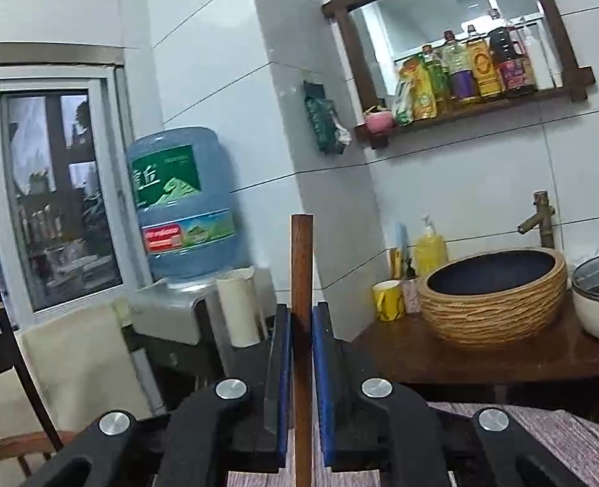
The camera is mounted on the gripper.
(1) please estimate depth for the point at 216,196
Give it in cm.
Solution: 95.2 centimeters
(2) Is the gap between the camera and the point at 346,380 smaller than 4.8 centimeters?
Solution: no
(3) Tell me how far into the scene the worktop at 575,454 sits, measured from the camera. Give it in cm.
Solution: 35.8 centimeters
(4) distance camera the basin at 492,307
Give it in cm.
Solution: 68.3 centimeters
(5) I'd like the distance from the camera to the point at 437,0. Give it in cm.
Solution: 94.6 centimeters
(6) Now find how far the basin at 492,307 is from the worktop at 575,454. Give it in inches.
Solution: 14.4 inches
